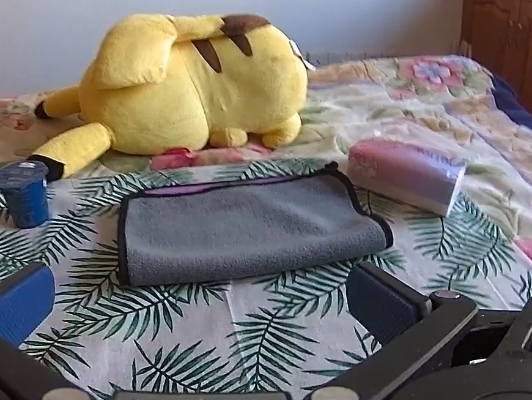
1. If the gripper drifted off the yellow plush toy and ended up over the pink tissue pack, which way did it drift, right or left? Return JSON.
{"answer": "right"}
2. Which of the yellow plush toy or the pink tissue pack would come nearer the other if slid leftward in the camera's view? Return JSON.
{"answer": "the pink tissue pack"}
